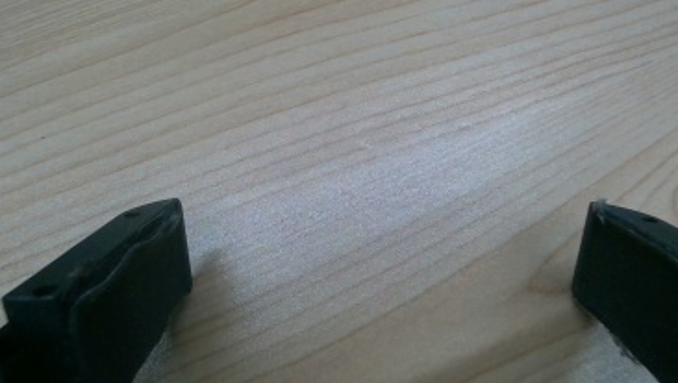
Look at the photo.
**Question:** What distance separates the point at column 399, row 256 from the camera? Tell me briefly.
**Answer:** It's roughly 0.107 m from the lens.

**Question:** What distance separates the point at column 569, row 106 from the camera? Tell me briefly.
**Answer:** It's roughly 0.125 m from the lens.

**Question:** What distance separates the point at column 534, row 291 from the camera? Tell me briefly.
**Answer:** It's roughly 0.103 m from the lens.

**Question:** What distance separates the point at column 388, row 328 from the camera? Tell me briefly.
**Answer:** It's roughly 0.100 m from the lens.

